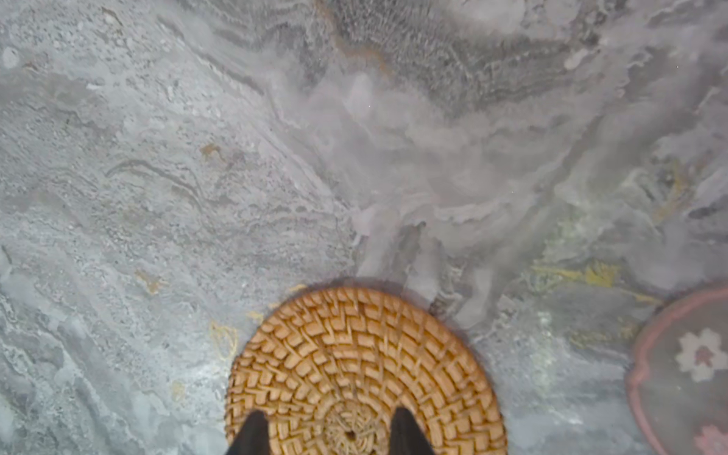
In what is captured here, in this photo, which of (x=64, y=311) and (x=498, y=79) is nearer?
(x=498, y=79)

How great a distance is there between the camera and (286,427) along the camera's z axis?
167 millimetres

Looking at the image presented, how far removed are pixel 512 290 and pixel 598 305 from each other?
26 mm

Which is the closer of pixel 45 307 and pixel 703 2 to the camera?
pixel 703 2

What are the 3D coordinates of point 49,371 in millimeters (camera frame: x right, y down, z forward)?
(-156, 66, 194)

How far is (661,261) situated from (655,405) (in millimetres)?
44

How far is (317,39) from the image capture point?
15.3 centimetres

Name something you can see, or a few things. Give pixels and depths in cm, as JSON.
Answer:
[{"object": "tan rattan round", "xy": [364, 348], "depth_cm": 15.8}]

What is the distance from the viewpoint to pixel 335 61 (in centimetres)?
15.3

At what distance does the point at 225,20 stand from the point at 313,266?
101 mm

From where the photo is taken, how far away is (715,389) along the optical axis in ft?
0.464

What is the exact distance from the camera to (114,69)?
0.561 feet

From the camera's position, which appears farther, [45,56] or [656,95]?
[45,56]

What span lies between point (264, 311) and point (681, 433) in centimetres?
14.6

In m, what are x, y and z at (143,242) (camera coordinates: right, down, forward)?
(-0.099, 0.006, 0.177)

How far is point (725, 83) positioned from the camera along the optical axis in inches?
5.20

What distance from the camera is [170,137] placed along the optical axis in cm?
16.9

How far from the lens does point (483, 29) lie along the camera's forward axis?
0.467ft
